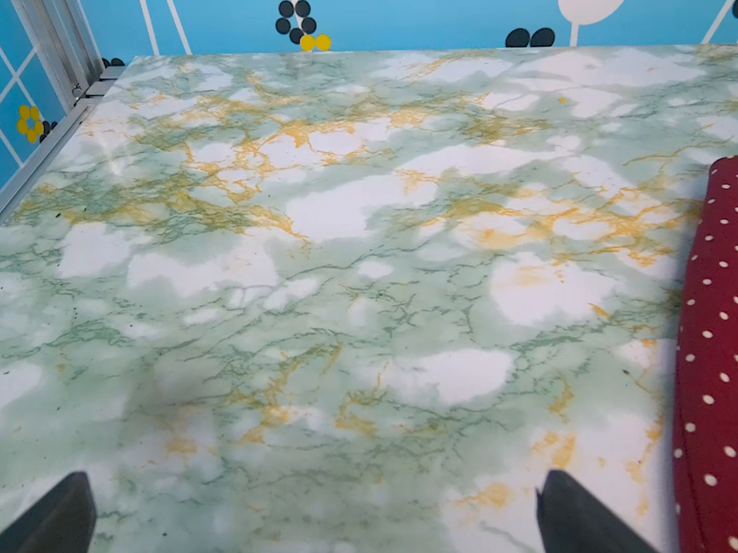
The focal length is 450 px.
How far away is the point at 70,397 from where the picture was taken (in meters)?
0.191

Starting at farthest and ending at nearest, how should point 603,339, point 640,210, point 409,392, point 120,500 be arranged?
point 640,210 > point 603,339 > point 409,392 > point 120,500

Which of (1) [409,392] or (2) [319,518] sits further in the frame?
(1) [409,392]

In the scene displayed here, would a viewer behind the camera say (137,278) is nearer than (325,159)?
Yes

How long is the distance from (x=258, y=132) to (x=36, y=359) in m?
0.201

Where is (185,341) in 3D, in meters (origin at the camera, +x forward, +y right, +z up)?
(0.212, -0.089, -0.029)

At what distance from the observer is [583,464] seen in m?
0.195

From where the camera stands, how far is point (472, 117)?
34.4cm

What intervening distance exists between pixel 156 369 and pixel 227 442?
0.049 m

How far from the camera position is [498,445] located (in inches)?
7.69

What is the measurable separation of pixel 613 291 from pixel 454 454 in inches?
4.77

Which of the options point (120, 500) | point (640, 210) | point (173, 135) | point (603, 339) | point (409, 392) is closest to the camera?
point (120, 500)

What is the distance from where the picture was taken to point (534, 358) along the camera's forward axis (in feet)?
0.729

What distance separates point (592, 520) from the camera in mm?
88

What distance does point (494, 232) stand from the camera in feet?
0.895

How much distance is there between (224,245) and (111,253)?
0.066 meters

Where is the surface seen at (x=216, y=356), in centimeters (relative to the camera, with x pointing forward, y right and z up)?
(20.8, -7.2, -3.5)

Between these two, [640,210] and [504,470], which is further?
[640,210]

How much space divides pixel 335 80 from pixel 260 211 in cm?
16.2

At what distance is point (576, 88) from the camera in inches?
14.66

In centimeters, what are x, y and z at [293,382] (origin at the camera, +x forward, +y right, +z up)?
(20.4, -3.5, -4.4)

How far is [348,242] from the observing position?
0.852 ft
